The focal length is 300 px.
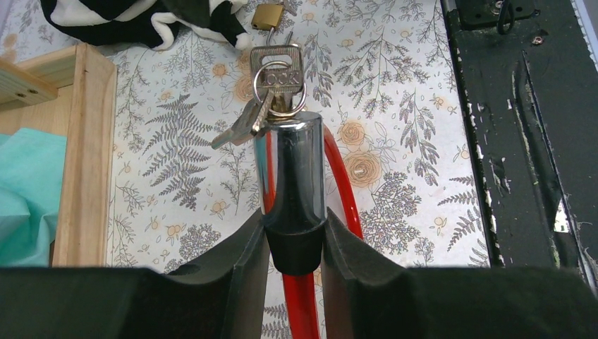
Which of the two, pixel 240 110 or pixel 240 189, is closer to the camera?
pixel 240 189

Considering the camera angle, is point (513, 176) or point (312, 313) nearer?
point (312, 313)

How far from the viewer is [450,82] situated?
32.5cm

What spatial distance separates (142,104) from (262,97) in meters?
0.377

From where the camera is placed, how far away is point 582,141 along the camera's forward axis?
27.7 centimetres

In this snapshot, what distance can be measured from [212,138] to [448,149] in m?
0.265

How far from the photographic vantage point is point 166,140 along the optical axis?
383mm

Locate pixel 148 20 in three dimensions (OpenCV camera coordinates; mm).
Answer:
(-205, -205, 404)

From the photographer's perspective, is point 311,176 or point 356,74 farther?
point 356,74

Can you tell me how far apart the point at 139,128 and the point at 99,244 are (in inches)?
5.99

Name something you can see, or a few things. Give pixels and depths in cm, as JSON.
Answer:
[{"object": "silver key", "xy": [279, 66], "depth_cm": 9.8}]

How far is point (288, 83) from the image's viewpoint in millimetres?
99

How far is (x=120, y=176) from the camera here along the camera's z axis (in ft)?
1.254

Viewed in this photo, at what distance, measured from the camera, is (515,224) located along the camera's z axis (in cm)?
27.3

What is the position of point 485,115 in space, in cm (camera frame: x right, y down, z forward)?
(18.9, -5.8, 30.7)

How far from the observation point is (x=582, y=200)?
0.863 feet

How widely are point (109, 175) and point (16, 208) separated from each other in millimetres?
99

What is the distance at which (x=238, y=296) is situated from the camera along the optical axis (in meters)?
0.065
